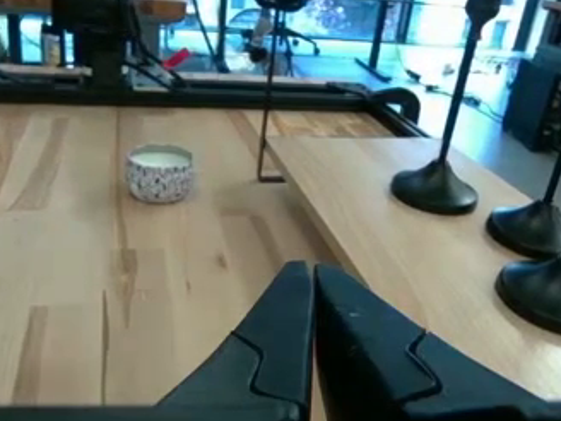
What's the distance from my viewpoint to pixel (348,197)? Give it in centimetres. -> Around 42.9 centimetres.
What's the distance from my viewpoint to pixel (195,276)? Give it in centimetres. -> Around 39.4 centimetres.
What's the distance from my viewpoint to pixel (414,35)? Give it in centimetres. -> Around 426.3 centimetres.
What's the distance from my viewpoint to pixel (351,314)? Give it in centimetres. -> Around 8.2 centimetres.
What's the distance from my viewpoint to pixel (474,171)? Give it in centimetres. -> Around 51.4 centimetres.
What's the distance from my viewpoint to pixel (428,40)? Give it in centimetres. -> Around 430.5 centimetres.
